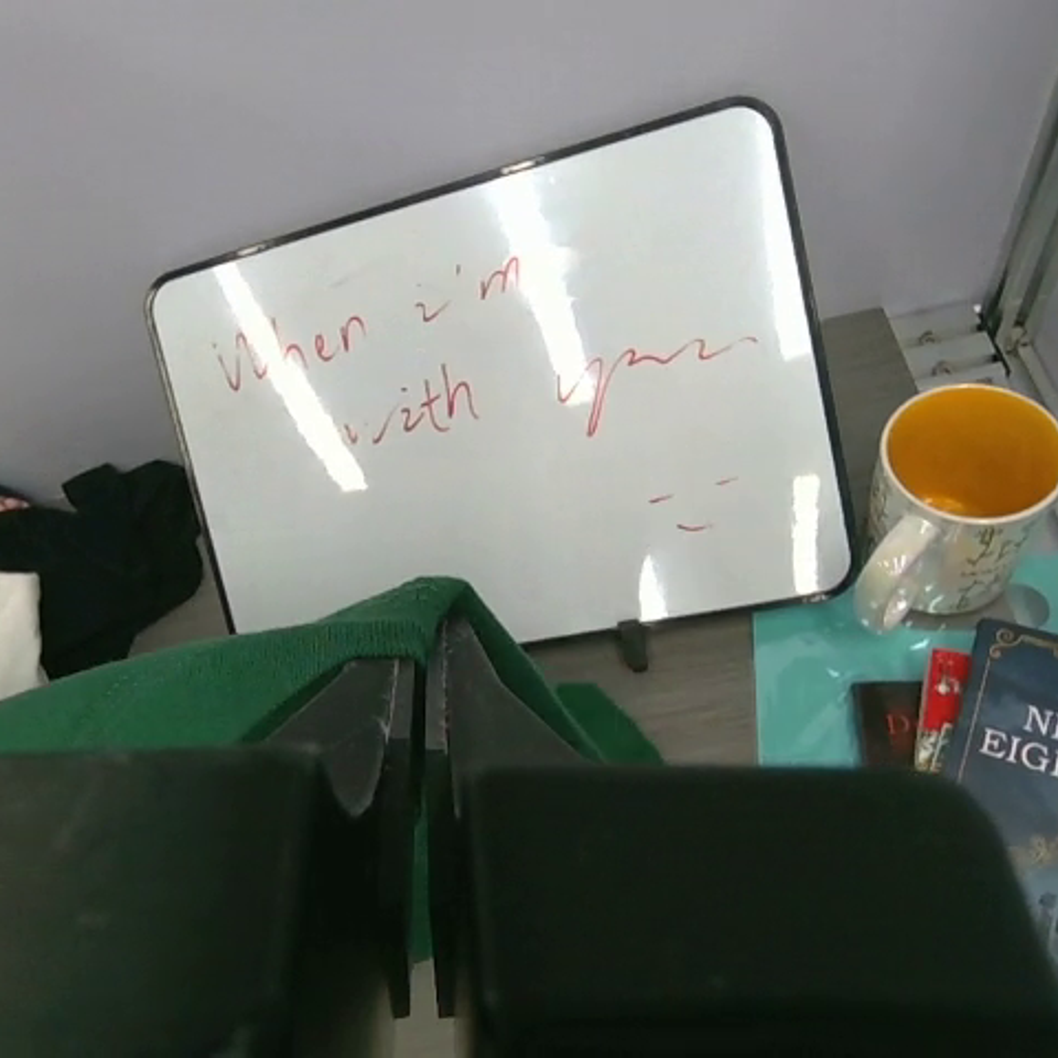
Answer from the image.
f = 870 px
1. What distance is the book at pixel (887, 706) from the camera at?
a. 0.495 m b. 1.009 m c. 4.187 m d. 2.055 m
a.
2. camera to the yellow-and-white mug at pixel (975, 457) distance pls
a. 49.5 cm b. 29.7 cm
a.
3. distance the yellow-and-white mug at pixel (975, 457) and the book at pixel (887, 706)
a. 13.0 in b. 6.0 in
b.
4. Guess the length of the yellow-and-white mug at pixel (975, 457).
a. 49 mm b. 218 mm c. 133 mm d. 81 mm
c.
